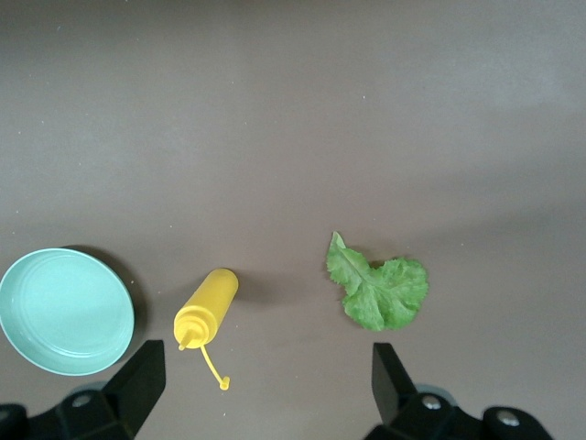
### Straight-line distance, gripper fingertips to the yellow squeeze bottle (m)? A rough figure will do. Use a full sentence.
The yellow squeeze bottle lies roughly 0.24 m from the fingertips.

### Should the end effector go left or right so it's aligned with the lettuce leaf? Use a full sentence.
With respect to the fingers, the lettuce leaf is located on the right.

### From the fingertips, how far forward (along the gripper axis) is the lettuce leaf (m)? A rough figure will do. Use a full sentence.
In the gripper's forward direction, the gap from the tips to the lettuce leaf measures 0.34 m.

